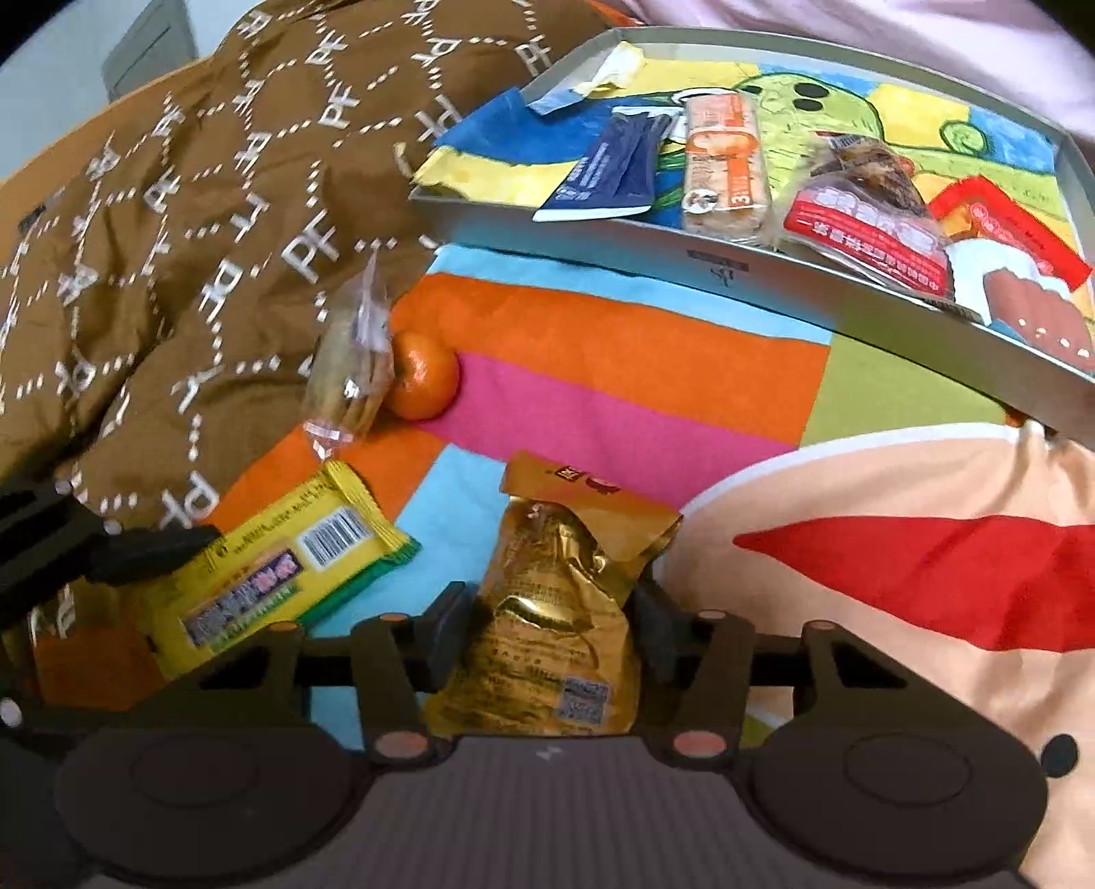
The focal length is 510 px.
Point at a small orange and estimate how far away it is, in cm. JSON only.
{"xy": [428, 368], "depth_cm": 19.8}
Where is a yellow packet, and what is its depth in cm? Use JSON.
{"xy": [298, 560], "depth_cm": 16.6}
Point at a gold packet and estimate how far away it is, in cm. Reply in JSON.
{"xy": [549, 662], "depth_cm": 12.4}
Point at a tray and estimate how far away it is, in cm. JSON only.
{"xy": [819, 291], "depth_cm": 15.1}
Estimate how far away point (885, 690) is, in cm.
6.1
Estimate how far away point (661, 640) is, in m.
0.11
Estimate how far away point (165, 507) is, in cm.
17.6
